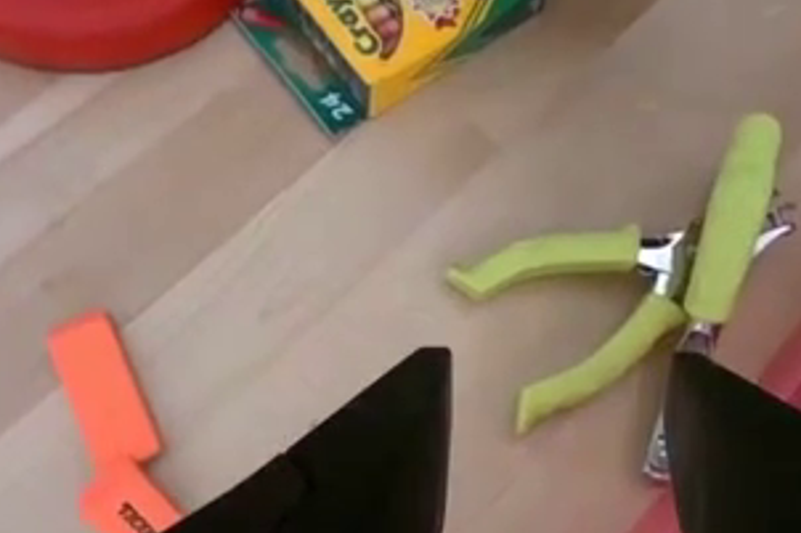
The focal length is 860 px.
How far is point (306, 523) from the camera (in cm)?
6.3
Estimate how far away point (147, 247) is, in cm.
32.2
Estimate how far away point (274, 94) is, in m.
0.352
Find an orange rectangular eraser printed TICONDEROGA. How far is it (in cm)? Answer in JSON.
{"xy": [86, 348], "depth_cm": 29.6}
